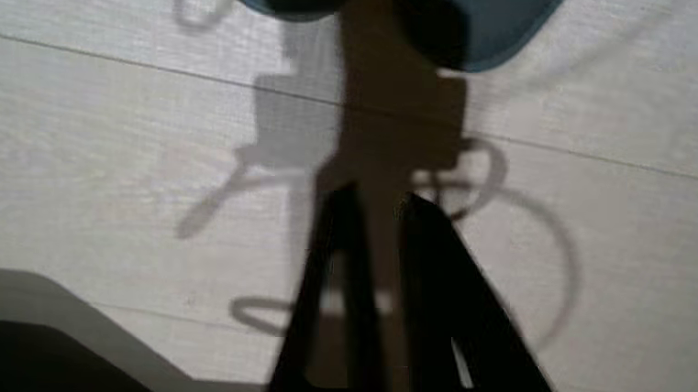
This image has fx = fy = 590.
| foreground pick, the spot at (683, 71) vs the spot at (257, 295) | The spot at (683, 71). |
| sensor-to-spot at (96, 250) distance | 41.4 cm. |
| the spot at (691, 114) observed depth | 35.3 cm. |
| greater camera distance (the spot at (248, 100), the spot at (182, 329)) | The spot at (182, 329). |
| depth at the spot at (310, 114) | 35.9 cm. |
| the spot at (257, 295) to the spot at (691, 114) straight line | 30.5 cm. |
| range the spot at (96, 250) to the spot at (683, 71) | 39.1 cm. |
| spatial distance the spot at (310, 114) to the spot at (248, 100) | 3.8 cm. |
